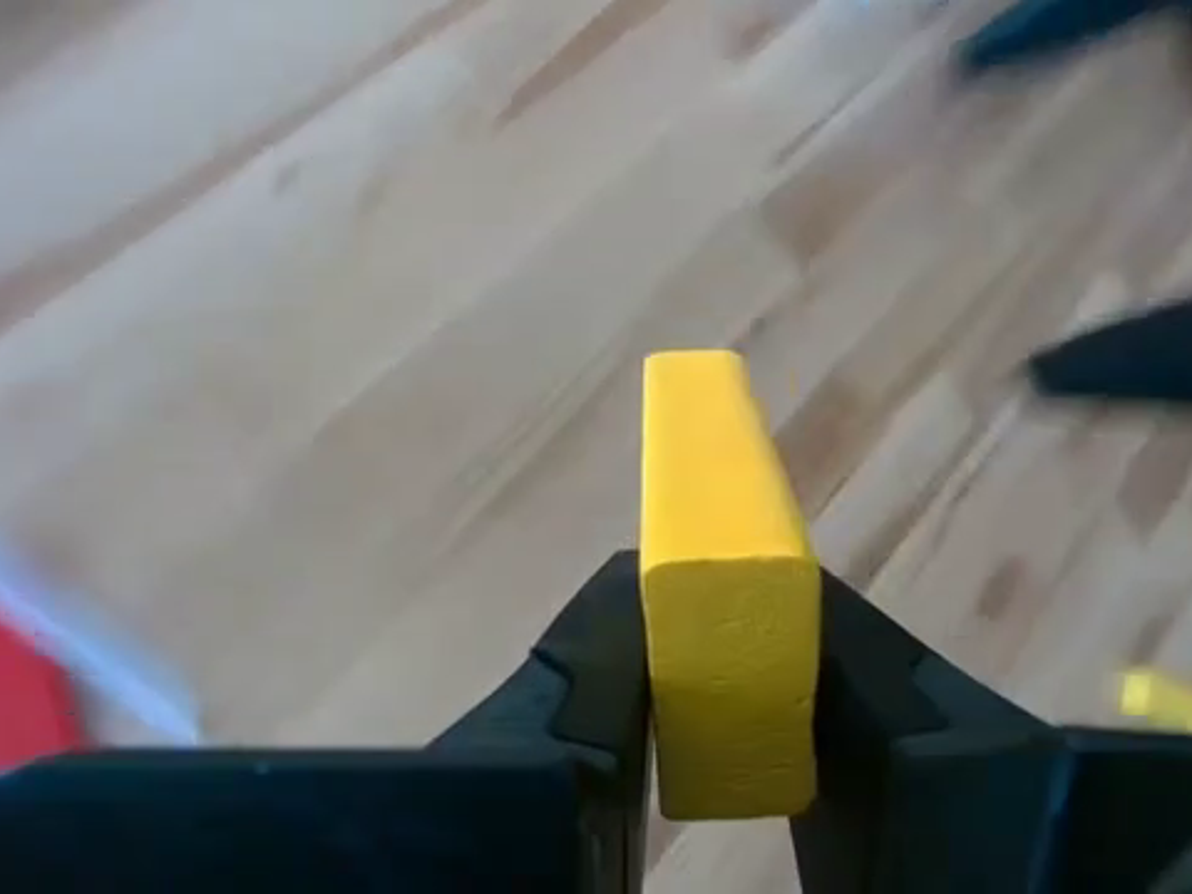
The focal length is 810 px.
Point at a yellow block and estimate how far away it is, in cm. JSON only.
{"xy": [726, 557], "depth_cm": 7.1}
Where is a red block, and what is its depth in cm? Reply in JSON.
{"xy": [3, 694], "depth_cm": 24.7}
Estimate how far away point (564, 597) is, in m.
0.331
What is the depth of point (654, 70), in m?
0.364
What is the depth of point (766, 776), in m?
0.076
